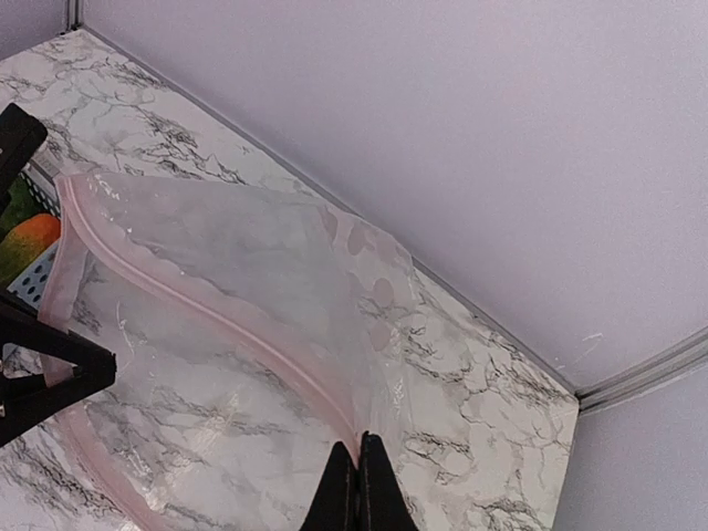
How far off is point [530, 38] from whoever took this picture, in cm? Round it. 29 cm
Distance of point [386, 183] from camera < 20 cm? Nope
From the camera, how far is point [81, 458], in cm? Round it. 24 cm
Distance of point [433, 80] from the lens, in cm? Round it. 37 cm
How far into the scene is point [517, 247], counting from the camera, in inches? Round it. 17 in
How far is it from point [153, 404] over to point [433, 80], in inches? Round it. 17 in
